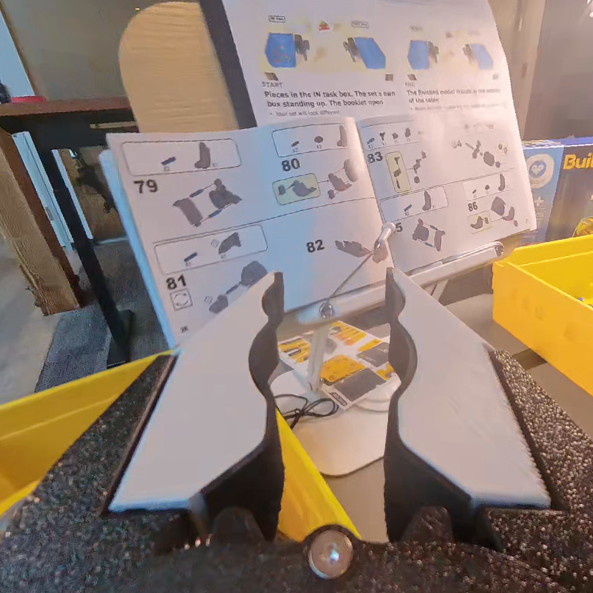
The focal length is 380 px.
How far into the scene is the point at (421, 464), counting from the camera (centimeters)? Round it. Roughly 7 centimeters.
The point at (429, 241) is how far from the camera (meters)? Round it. The point at (429, 241) sits about 0.32 meters away.
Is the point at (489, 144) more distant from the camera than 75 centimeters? no
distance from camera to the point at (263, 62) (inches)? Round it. About 11 inches.
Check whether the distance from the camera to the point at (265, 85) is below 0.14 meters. no
